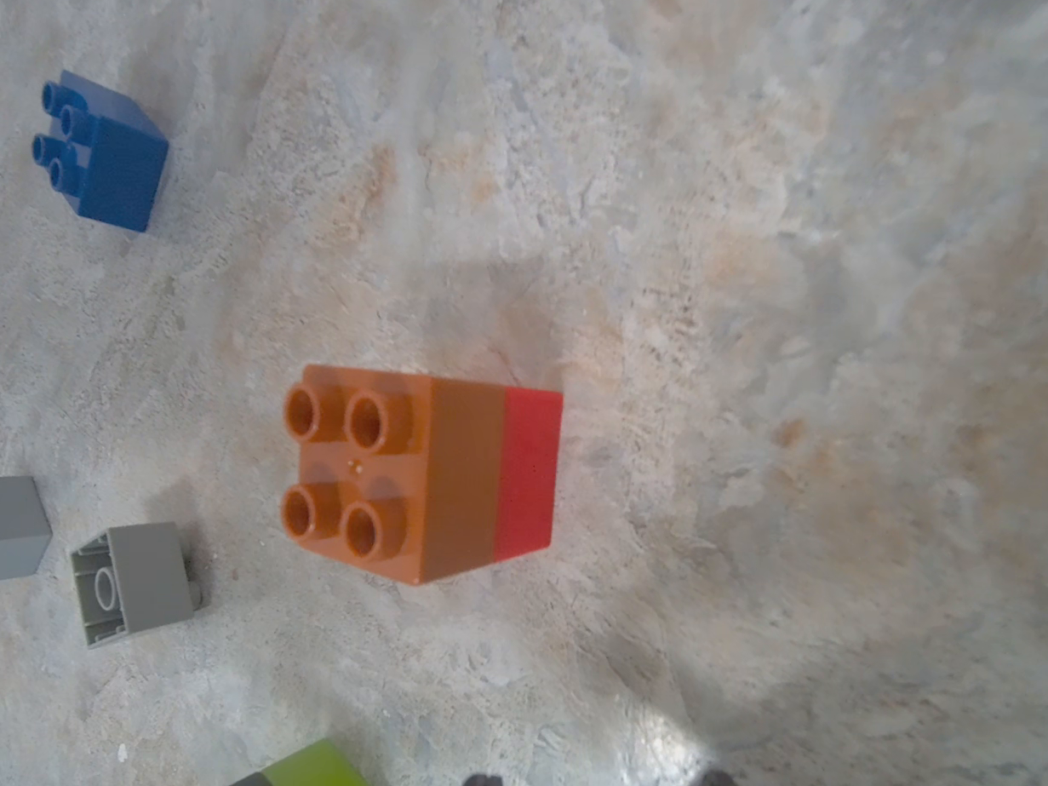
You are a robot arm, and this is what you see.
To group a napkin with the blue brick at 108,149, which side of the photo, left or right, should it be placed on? left
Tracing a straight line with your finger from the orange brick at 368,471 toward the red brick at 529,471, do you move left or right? right
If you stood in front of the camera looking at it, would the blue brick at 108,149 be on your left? no
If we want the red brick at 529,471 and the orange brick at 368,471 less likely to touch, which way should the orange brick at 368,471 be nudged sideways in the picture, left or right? left
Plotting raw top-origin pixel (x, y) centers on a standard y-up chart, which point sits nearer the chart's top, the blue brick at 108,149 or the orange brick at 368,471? the orange brick
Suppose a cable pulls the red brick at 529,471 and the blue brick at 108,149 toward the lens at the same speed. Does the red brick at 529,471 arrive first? yes
